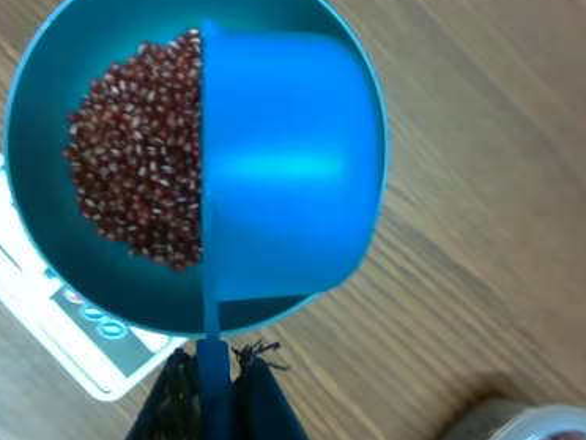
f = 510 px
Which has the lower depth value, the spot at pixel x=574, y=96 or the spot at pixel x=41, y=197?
spot at pixel x=41, y=197
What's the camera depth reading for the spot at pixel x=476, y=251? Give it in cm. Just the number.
35.8
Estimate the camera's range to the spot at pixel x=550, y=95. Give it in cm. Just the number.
36.3
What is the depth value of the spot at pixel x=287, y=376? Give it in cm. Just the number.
33.7
